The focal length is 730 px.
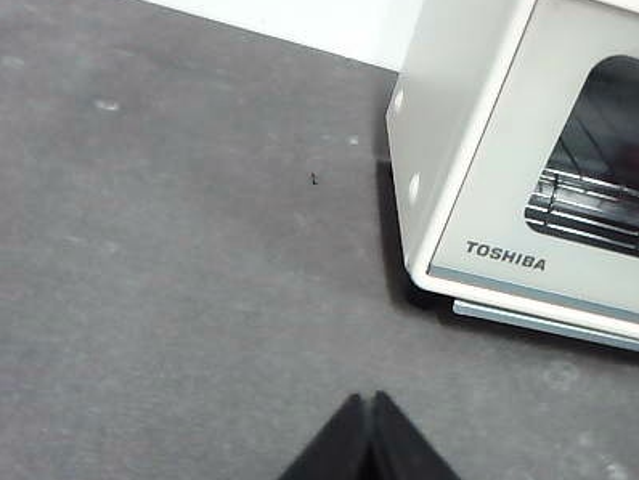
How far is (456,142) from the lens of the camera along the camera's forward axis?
1.061ft

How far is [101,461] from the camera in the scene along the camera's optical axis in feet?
0.860

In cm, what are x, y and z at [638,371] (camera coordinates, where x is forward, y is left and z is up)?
(39.2, -17.6, -7.3)

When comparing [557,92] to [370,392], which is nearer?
[557,92]

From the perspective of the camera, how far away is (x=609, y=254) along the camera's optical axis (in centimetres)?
34.4

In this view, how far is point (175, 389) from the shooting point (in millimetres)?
299

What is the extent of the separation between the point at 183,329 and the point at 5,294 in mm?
75

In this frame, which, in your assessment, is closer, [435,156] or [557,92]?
[557,92]

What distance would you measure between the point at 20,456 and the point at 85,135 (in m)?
0.247

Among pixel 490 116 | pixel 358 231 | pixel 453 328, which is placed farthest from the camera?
pixel 358 231

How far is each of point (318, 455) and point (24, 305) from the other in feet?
0.827

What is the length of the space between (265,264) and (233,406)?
0.346 feet

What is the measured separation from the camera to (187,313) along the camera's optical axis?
0.339 metres

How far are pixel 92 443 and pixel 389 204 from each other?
0.270 metres

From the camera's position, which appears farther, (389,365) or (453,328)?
(453,328)

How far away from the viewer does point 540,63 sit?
0.292 meters

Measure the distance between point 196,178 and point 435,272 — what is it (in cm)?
17.0

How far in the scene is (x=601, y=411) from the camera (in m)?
0.355

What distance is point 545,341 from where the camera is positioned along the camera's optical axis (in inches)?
15.49

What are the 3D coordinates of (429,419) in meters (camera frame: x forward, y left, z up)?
(0.321, -0.049, -0.080)

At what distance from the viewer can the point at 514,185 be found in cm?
32.4

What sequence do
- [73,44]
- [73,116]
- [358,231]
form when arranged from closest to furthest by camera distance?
[358,231], [73,116], [73,44]

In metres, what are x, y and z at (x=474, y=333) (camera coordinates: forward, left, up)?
(0.383, -0.082, -0.050)
